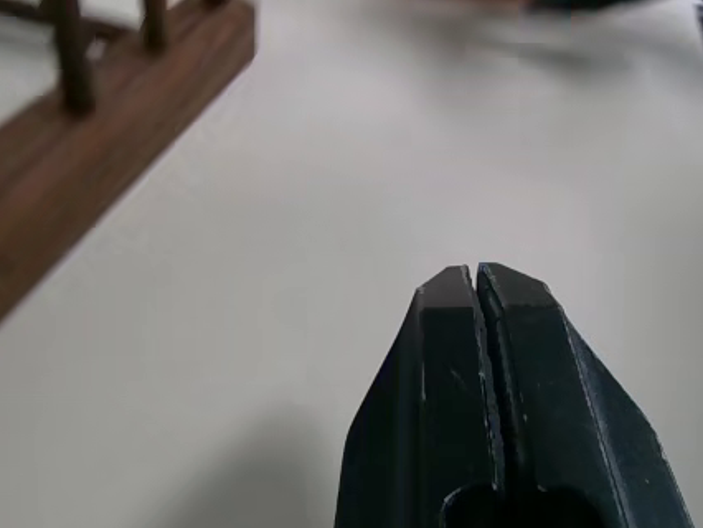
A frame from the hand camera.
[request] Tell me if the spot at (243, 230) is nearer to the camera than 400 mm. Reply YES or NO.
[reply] YES
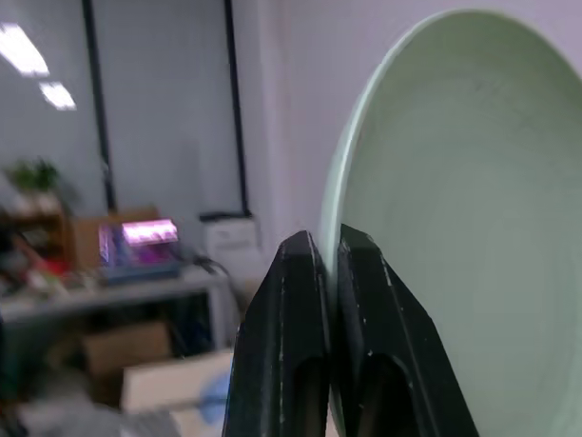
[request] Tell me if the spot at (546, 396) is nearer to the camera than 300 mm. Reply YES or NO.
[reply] YES
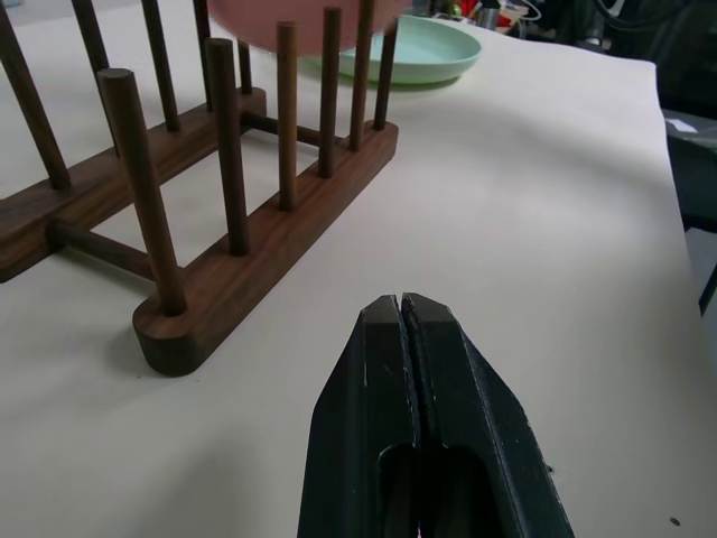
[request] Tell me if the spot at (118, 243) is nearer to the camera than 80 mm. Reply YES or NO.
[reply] NO
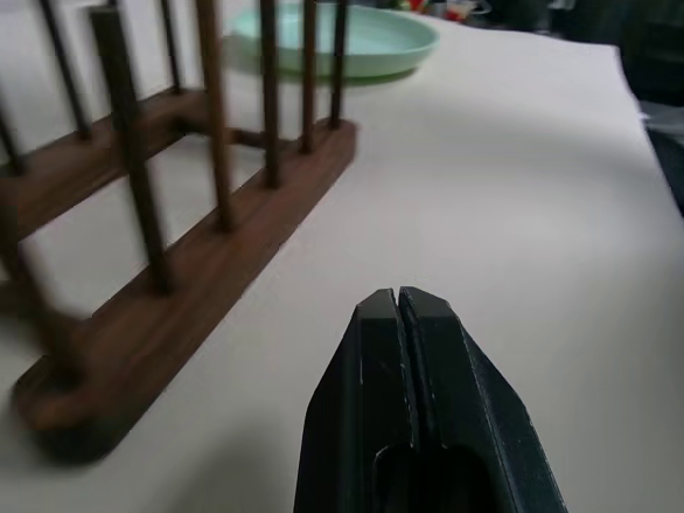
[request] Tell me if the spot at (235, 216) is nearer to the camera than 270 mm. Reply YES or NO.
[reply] YES
